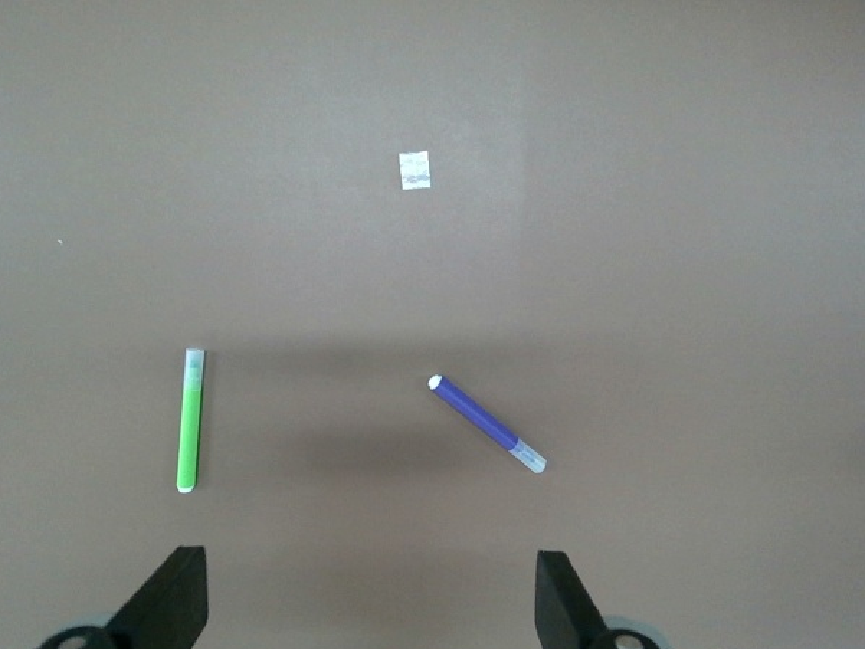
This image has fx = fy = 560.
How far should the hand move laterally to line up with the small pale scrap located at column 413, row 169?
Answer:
That's 1.4cm to the right.
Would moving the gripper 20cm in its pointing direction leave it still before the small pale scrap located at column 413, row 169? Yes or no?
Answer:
Yes
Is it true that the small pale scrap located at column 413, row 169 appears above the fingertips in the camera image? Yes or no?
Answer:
Yes.
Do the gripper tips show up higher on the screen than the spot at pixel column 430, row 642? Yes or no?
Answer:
Yes.
